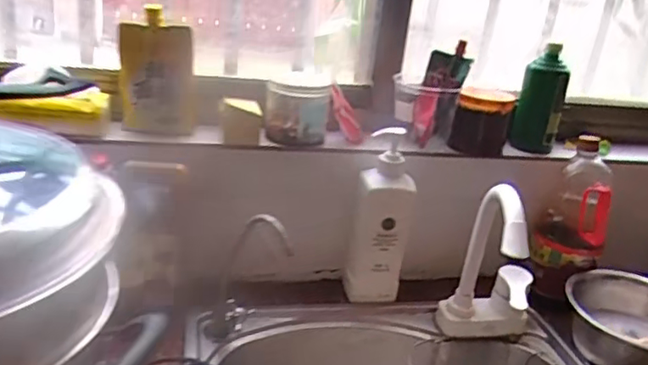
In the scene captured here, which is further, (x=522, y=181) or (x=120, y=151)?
(x=522, y=181)

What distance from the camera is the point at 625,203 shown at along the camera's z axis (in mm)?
1118

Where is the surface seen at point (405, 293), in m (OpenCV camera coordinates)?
(0.144, 0.195, 1.062)

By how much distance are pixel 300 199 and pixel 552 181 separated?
45.3 cm

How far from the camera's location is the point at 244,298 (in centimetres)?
100.1

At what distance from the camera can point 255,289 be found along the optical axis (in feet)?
3.294

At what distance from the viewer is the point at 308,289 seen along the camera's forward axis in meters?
1.035

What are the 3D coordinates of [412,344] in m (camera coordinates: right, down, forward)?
(0.140, 0.256, 0.957)

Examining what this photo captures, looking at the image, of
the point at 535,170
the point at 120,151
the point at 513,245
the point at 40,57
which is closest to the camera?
the point at 513,245

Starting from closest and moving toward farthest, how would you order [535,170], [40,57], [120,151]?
[120,151]
[40,57]
[535,170]

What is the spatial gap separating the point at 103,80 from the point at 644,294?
899 millimetres

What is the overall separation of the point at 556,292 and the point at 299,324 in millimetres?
425

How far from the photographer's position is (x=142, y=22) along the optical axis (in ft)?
2.920

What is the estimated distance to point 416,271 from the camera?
1042 mm

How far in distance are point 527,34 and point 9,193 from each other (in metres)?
1.028

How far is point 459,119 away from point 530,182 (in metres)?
0.187

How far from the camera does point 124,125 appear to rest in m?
0.952

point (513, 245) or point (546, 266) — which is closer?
point (513, 245)

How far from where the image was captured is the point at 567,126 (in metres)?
1.095

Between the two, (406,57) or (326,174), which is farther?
(406,57)

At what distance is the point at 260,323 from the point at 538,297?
0.457m

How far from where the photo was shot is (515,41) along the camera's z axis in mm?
1233

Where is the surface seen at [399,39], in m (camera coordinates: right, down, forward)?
(0.129, -0.243, 1.026)
